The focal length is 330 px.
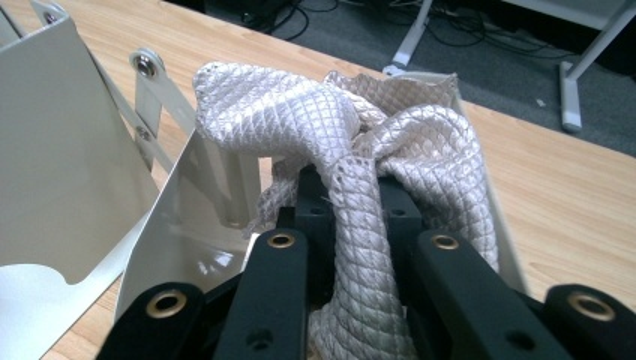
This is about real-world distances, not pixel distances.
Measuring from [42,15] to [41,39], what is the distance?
23mm

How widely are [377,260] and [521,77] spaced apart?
1726mm

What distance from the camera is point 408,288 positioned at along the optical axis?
0.075 m

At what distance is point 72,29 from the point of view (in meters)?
0.128

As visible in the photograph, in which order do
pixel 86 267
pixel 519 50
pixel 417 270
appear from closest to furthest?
pixel 417 270
pixel 86 267
pixel 519 50

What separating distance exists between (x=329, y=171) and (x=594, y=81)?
1.931m

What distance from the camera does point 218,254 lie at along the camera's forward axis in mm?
239

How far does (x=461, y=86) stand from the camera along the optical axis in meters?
1.385

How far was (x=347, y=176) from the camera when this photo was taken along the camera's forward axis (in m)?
0.080

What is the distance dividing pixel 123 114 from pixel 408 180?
0.156m

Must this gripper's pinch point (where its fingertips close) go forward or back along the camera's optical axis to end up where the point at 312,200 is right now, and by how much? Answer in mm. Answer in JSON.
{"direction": "back", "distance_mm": 27}

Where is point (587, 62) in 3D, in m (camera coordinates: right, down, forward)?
(1.142, -0.497, 1.369)

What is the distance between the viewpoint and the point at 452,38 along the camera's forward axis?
159.2cm

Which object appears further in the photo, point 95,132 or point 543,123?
point 543,123

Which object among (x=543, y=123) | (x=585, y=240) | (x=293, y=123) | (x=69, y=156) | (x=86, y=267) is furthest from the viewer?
(x=543, y=123)

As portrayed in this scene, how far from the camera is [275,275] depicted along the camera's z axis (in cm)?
6.1

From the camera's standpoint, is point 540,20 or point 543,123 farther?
point 540,20

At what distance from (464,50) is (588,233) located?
1505 mm

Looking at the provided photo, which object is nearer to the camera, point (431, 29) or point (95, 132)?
point (95, 132)

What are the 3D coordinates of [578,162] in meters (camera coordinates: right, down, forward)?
(0.263, -0.017, 0.326)

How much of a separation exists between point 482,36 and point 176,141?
177.9cm

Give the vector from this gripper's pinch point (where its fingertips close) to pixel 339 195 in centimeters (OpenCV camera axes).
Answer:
(-0.3, -0.3, -3.3)

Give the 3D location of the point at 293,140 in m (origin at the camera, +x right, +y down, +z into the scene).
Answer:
(-0.007, -0.011, 0.092)

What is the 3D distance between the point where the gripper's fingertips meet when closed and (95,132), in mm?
132

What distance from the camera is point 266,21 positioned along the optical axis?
1492 millimetres

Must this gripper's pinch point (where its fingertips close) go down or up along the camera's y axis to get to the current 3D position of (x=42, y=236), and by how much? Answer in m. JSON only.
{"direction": "down", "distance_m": 0.022}

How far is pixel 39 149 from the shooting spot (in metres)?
0.140
